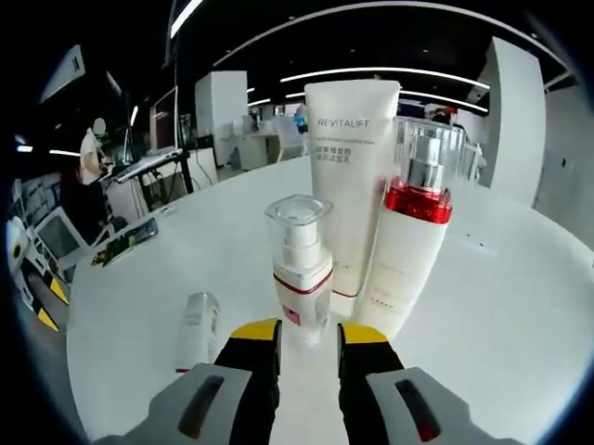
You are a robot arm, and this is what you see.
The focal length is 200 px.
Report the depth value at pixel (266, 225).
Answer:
The camera is 321 mm from pixel (266, 225).
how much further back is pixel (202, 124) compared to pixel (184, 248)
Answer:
3319 mm farther.
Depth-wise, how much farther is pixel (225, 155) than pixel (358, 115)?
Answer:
My estimate is 3796 mm.
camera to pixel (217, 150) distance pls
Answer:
I'd estimate 3743 mm.
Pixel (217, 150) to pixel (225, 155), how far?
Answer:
Around 212 mm.
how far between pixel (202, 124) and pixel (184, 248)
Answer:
I get 4758 mm.
